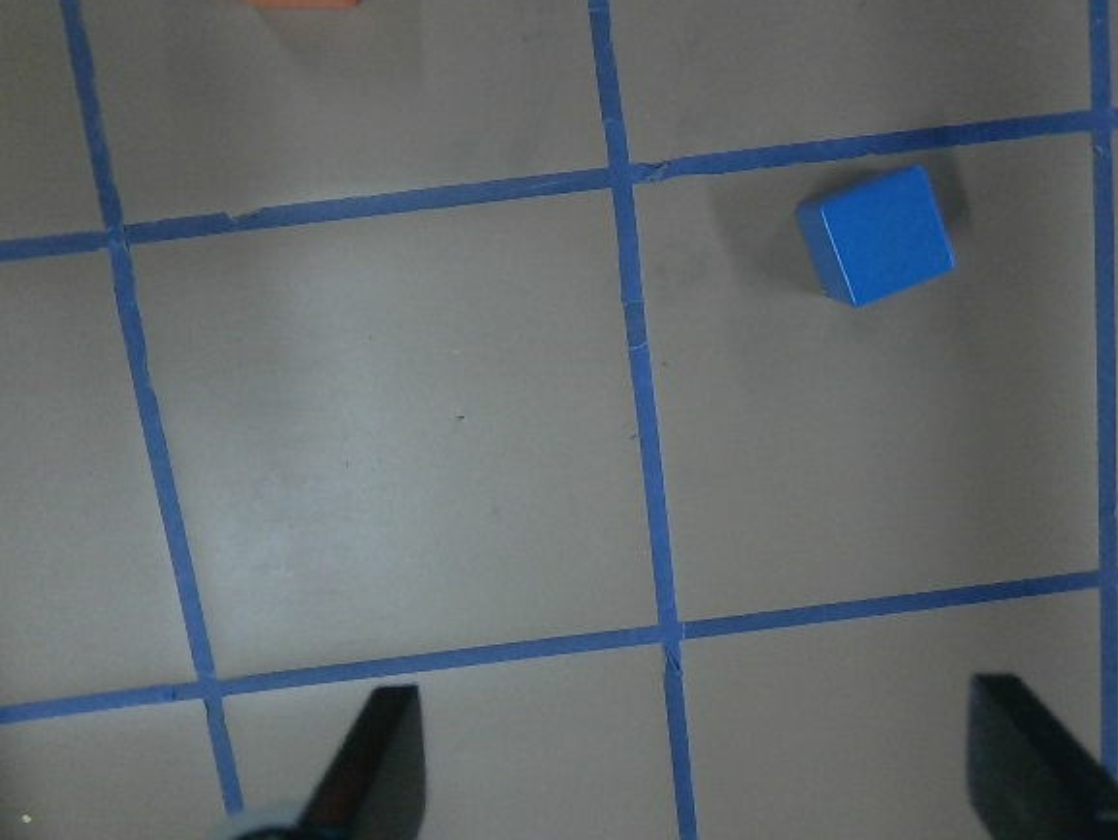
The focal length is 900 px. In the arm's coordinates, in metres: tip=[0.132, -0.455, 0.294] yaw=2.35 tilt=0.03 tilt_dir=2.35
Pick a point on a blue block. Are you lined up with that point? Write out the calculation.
Blue block: pixel (875, 235)
Where the gripper would land: (630, 423)
Offset right in the picture ≈ 0.108 m
Offset up in the picture ≈ 0.090 m
Picture right, in the arm's axes = (cos(yaw), sin(yaw)) = (cos(2.35), sin(2.35)) = (-0.703, 0.711)
Picture up, in the arm's axes = (-sin(yaw), cos(yaw)) = (-0.711, -0.703)
Move = offset right × picture right + offset up × picture up = 0.108 × (-0.703, 0.711) + 0.090 × (-0.711, -0.703) = (-0.140, 0.014) m
New position = tip + move = (0.132, -0.455) + (-0.140, 0.014) = (-0.008, -0.441) m
Length of the move = √((-0.140)² + 0.014²) = 0.141 m
Lined up (within 0.02 m)? 0.141 ≥ 0.02, so no
